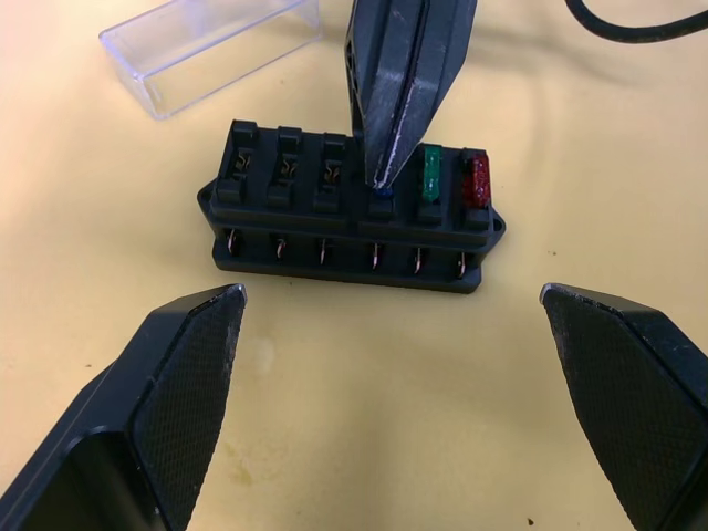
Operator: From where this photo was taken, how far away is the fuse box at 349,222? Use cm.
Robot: Roughly 13.1 centimetres.
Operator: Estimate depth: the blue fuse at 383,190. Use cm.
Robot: It's roughly 12.7 centimetres from the lens.
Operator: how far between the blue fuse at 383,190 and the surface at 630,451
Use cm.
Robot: Estimated: 8.6 centimetres.
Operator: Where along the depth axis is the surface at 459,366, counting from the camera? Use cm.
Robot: 13.5 centimetres, roughly.
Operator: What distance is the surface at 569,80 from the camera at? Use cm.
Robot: The depth is 19.5 centimetres.
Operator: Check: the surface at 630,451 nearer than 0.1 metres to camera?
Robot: yes
